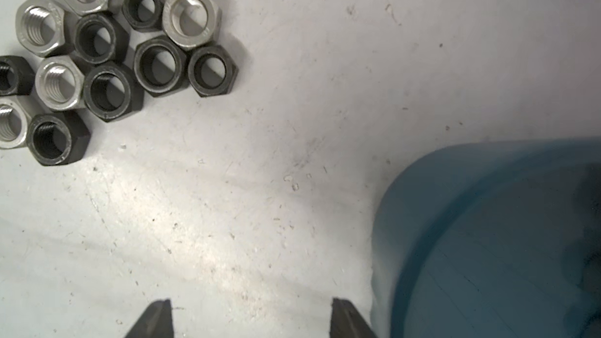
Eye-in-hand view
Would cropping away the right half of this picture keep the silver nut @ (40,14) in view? Yes
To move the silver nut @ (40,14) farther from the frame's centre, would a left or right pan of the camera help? Right
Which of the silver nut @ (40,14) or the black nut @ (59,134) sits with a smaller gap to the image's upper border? The silver nut
